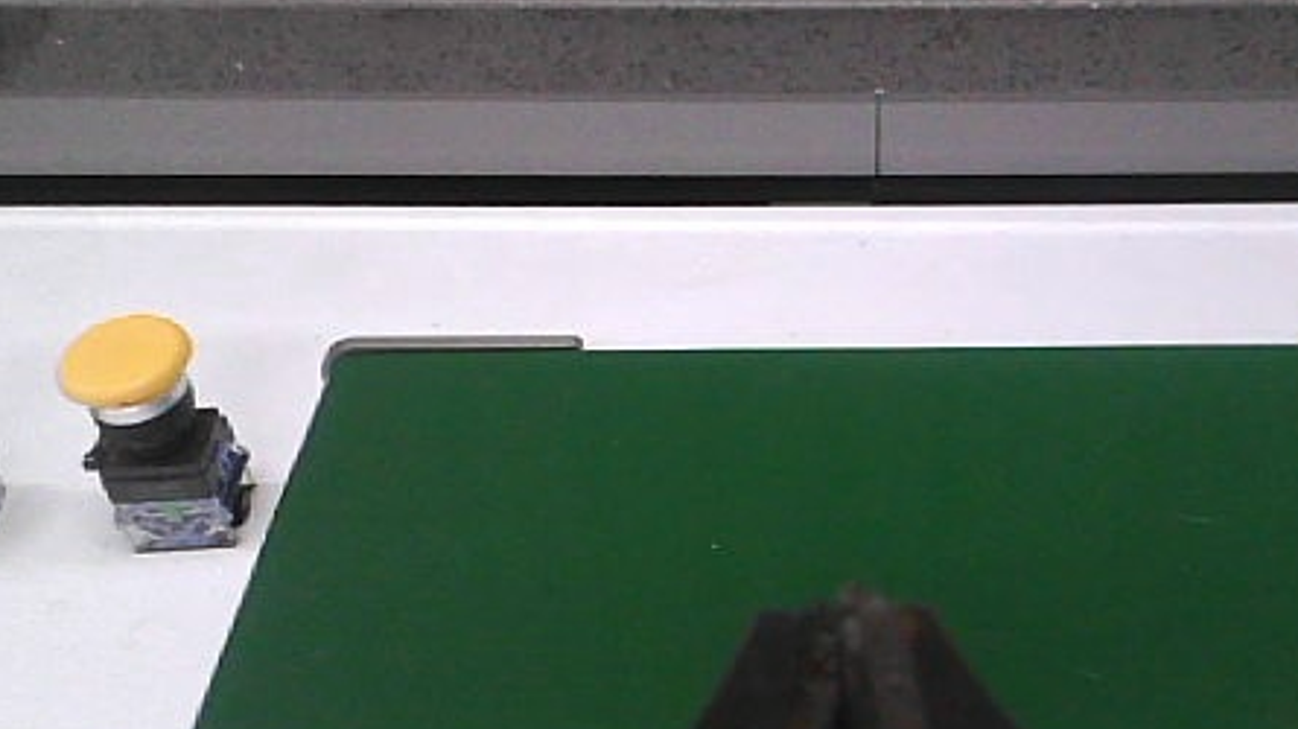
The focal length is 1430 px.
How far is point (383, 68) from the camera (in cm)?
56.3
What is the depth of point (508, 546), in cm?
38.6
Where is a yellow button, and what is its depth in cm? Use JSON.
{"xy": [132, 360], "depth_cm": 43.1}
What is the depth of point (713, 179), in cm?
61.2
